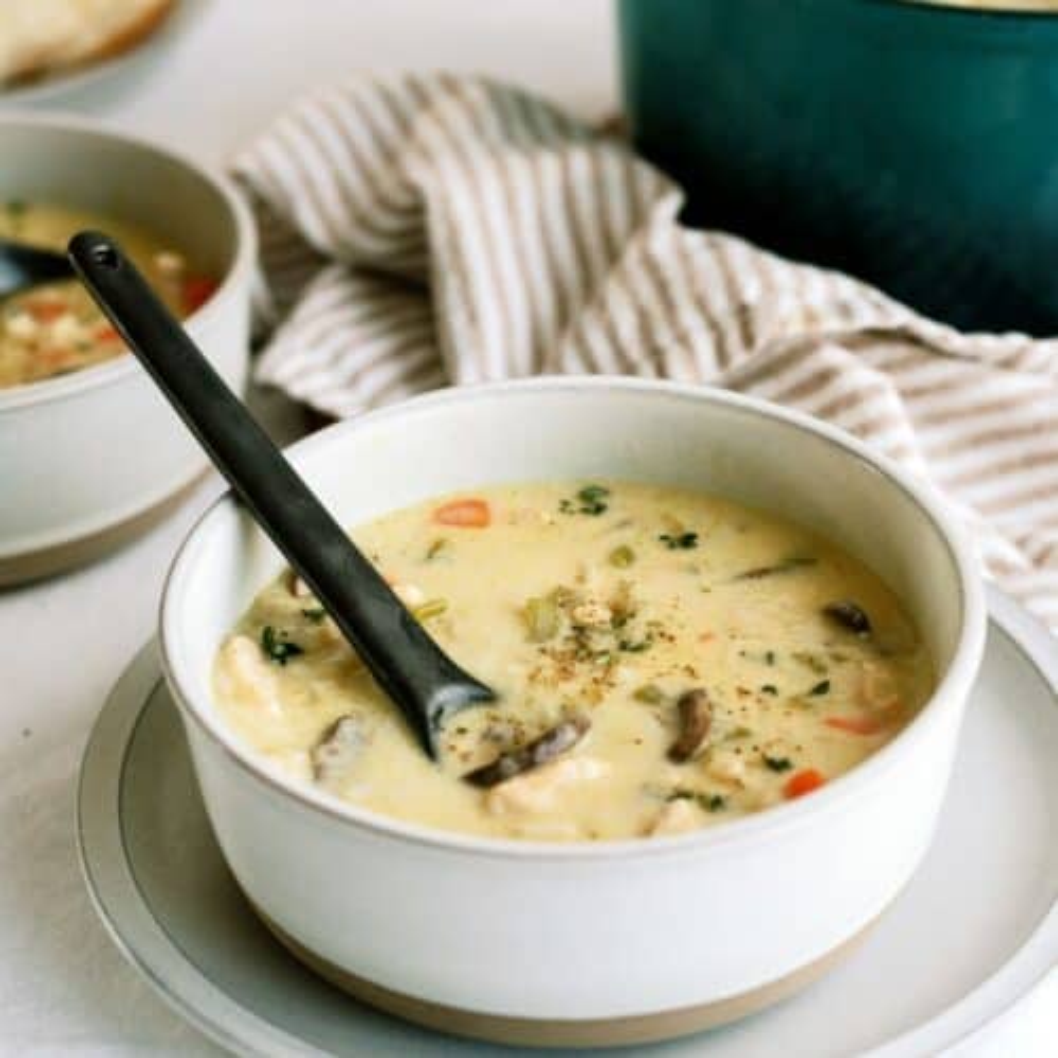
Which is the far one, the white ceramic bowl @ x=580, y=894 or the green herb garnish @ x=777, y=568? The green herb garnish.
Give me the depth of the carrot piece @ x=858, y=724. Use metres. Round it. About 0.61 metres.
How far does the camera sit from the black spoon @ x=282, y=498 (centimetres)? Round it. About 63 centimetres.
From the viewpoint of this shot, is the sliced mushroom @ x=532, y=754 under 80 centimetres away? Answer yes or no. Yes.
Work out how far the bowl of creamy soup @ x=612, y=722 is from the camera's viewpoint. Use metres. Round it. About 0.61 metres.
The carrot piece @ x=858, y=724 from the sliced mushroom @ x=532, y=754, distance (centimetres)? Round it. About 7 centimetres.
